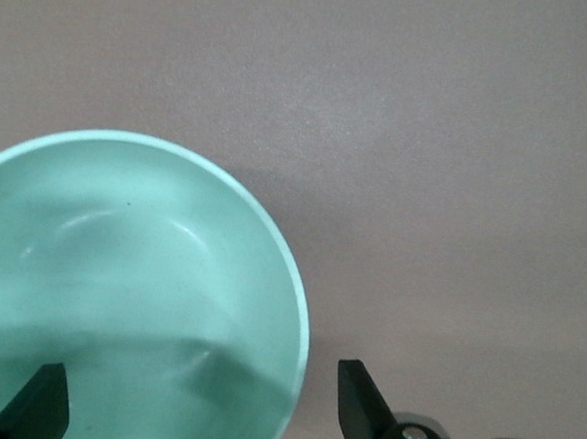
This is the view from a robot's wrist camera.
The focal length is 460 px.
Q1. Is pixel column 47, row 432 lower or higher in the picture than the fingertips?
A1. Lower.

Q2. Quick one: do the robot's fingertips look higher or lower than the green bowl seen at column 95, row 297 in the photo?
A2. Lower.

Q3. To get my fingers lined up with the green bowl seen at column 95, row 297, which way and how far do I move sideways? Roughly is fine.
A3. 2 inches to the left.

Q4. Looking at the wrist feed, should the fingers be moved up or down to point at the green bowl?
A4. Up.

